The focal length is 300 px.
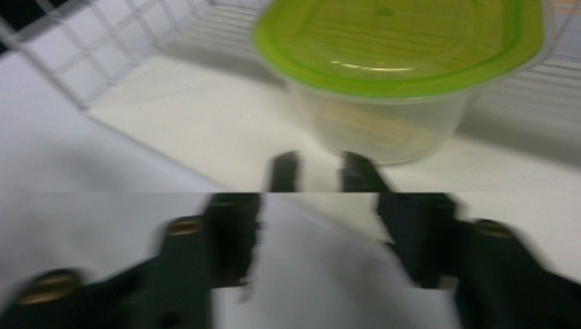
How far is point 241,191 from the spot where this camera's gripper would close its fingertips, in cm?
5.4

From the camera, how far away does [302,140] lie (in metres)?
0.166

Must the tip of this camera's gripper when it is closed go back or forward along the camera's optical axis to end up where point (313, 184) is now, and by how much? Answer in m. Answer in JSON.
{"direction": "forward", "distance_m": 0.037}

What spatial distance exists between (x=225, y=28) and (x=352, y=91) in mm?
203

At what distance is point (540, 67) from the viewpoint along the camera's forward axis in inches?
6.55

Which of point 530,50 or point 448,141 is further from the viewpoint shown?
point 448,141

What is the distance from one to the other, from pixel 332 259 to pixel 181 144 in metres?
0.112

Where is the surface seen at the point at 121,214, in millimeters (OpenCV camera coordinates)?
(-100, 30, 176)

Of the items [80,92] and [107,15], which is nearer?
[80,92]

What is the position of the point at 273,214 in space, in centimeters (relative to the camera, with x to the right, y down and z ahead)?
(-0.9, 2.7, 15.7)

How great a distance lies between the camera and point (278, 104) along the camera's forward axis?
187 mm

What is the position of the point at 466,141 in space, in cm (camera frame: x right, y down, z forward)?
(8.7, -1.1, 14.7)

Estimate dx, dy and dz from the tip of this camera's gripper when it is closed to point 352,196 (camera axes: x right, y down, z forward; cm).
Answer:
(2.1, 0.9, 2.9)

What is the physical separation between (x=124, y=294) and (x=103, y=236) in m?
0.131

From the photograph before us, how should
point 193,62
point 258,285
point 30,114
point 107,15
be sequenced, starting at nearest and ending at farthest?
point 258,285
point 193,62
point 30,114
point 107,15

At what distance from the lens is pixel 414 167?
144 mm

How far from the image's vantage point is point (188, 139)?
0.184 m

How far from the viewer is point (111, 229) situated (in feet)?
0.561

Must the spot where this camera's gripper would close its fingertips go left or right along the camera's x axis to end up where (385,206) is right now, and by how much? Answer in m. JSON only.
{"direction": "right", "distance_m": 0.019}

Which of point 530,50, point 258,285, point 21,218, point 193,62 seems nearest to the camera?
point 530,50

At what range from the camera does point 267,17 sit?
0.419ft

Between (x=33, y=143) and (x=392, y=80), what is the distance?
271 mm

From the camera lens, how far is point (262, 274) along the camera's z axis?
0.463 feet

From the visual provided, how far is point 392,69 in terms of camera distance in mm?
102

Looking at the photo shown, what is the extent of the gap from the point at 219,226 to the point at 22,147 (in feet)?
0.816

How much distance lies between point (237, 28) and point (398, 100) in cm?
20.4

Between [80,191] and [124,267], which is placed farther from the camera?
[80,191]
